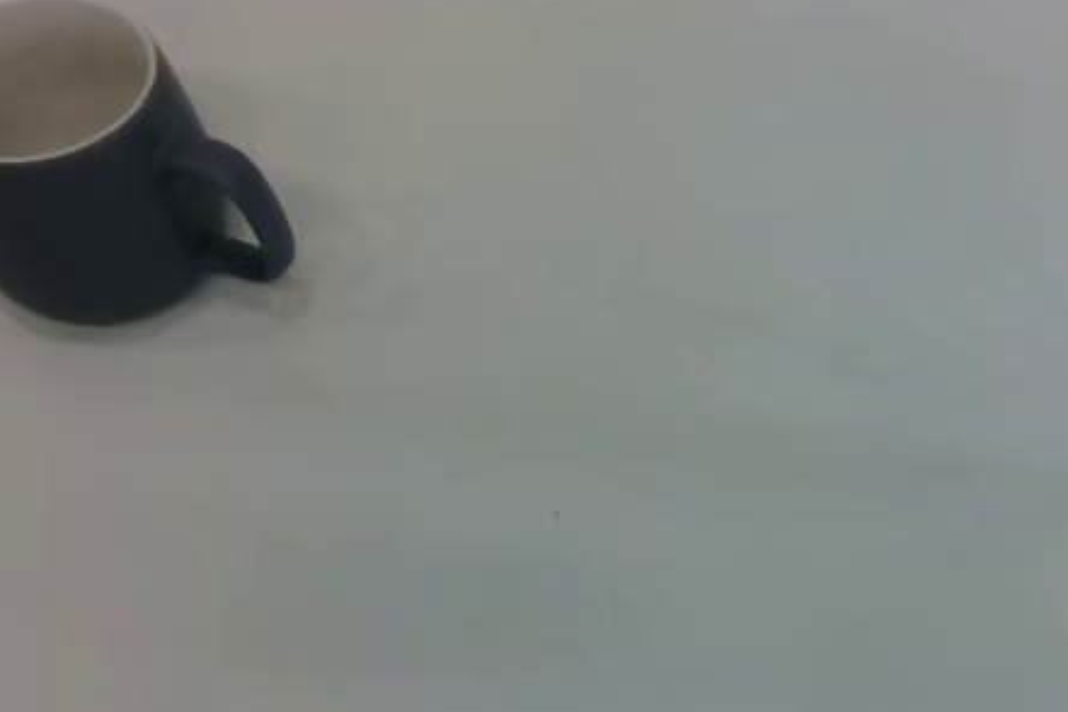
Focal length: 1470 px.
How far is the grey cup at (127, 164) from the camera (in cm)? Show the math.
True size ≈ 10.7 cm
Opposite edges: (127, 18), (127, 320)
Size in the image = 320 - 18 = 302 px
Distance = focal length · true size / size in the image = 1470 · 10.7 / 302 = 52.1 cm
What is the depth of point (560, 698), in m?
0.49
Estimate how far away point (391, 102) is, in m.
0.62
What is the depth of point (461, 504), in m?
0.53
